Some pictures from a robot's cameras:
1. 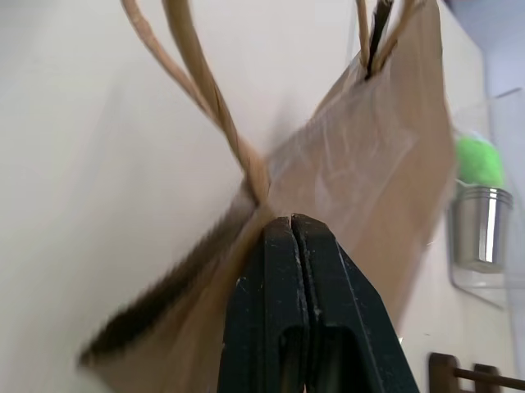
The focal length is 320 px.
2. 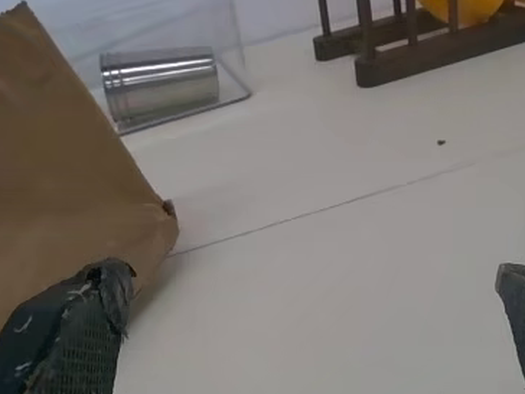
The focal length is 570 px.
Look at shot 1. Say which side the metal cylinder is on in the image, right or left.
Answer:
right
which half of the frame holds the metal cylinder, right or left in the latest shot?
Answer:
left
